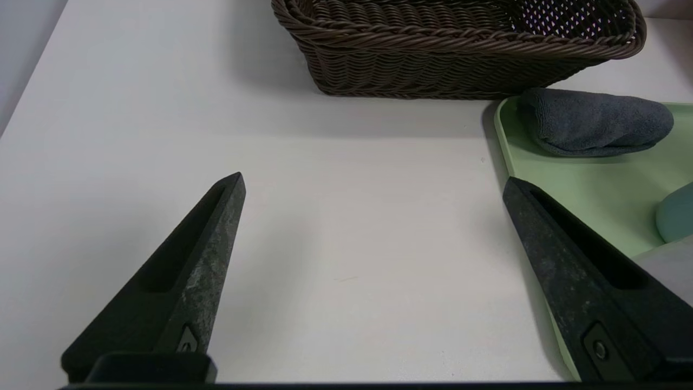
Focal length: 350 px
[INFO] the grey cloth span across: 0.057 m
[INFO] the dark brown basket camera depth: 0.251 m
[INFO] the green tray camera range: 0.321 m
